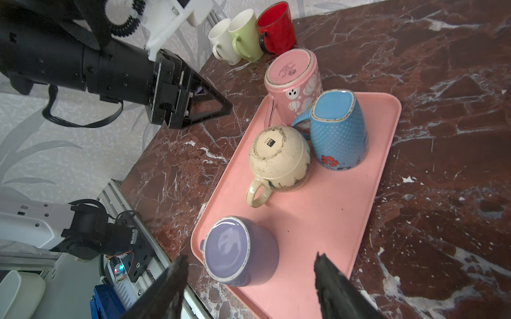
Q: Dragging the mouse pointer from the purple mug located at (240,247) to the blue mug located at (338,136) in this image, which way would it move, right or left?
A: right
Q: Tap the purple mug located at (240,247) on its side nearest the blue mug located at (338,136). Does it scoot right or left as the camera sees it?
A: left
